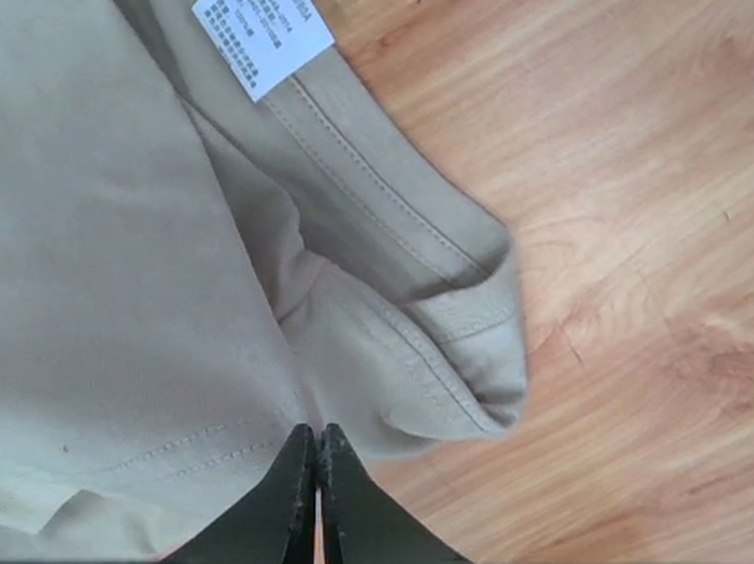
> Would panning the wrist camera slightly right bring the tan t-shirt seen at (56, 269) nearer the image centre?
No.
> Would the tan t-shirt seen at (56, 269) sit on the right once the photo is rotated through 180 degrees?
Yes.
